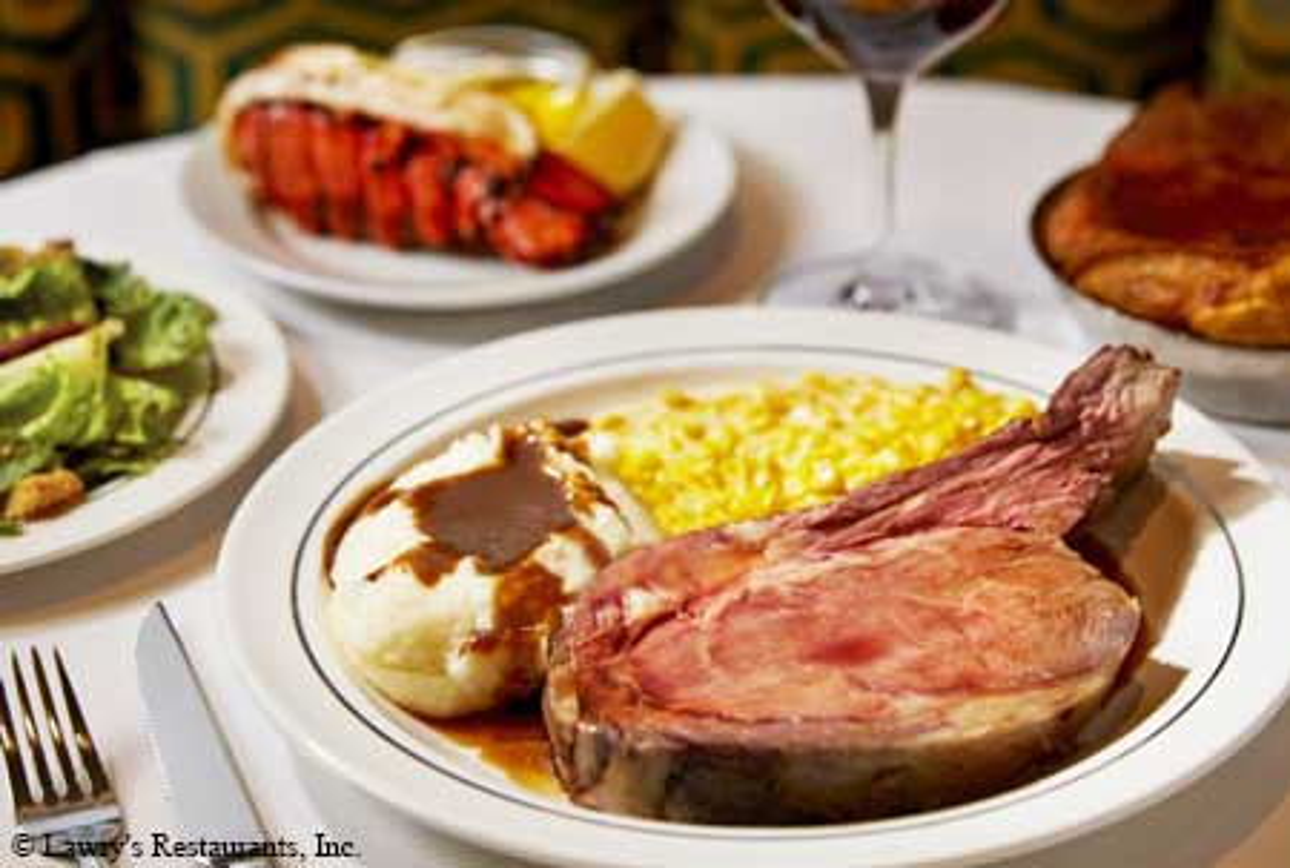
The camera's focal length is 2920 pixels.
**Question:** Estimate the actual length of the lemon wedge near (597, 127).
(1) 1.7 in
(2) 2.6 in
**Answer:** 2

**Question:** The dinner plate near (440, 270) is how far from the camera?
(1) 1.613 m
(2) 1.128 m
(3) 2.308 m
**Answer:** 2

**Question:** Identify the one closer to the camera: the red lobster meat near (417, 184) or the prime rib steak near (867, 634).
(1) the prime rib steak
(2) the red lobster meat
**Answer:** 1

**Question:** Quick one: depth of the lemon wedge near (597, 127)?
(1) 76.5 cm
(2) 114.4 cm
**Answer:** 2

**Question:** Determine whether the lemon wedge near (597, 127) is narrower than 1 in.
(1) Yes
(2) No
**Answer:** 2

